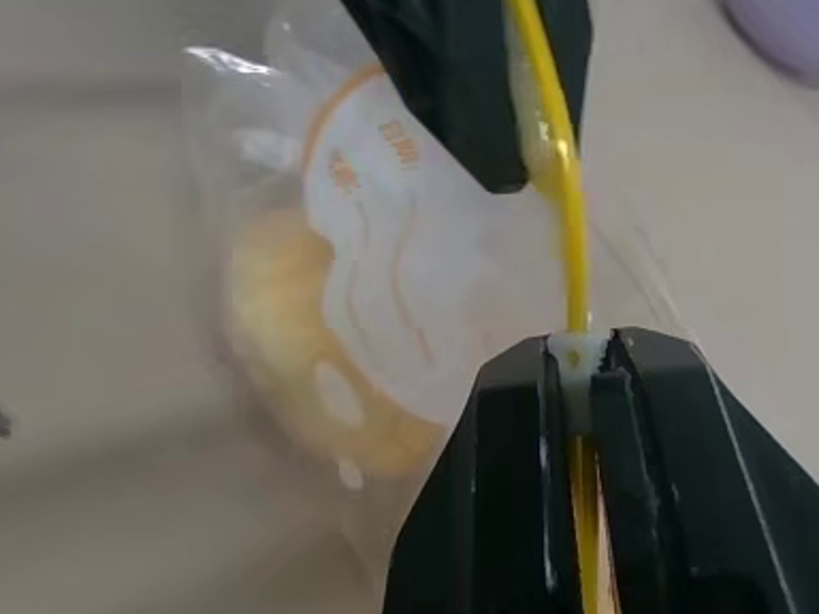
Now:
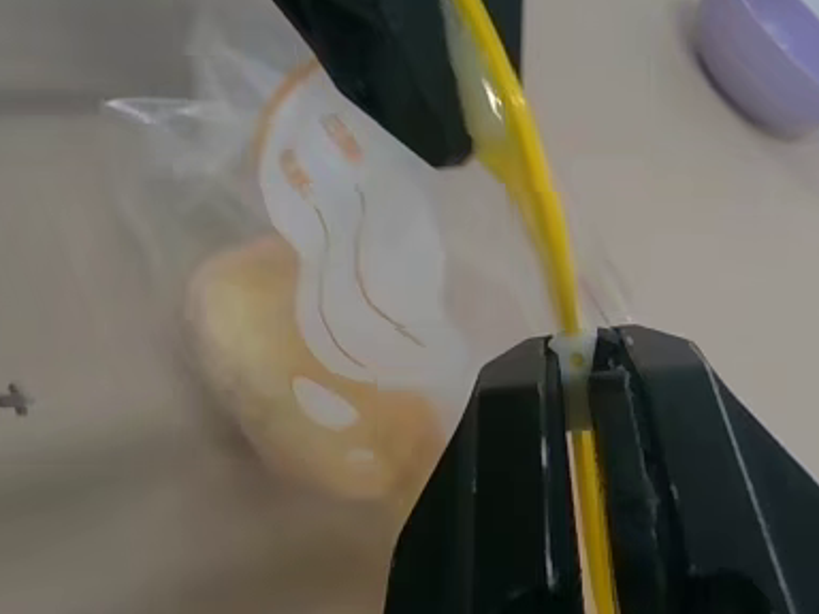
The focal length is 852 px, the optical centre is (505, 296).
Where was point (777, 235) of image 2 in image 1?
[816, 190]
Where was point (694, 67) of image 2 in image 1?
[719, 17]
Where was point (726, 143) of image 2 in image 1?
[757, 96]
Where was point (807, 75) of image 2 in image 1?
out of view
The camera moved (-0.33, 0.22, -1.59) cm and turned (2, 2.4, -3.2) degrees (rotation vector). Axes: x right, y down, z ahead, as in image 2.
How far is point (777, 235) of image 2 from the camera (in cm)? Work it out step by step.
In image 1: (816, 190)
Lens distortion: small
With the camera's turn undone = (816, 190) rotated by (-2, -2.4, 3.2) degrees = (780, 238)
Shift in x = 780 - 777 = 3 px, too small to triangulate
Estimated depth ≈ 44.7 cm
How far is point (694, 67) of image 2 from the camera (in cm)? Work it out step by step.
In image 1: (719, 17)
Lens distortion: small
With the camera's turn undone = (719, 17) rotated by (-2, -2.4, 3.2) degrees = (693, 63)
Shift in y = 63 - 67 = -4 px, too small to triangulate
Estimated depth ≈ 51.0 cm
